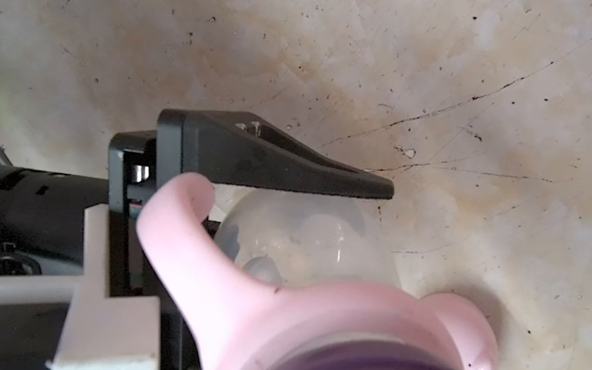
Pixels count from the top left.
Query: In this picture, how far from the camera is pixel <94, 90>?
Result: About 14.5 inches.
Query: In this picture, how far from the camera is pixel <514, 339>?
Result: About 11.5 inches.
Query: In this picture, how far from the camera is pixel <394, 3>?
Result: About 12.6 inches.
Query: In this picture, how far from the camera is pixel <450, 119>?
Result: About 12.2 inches.
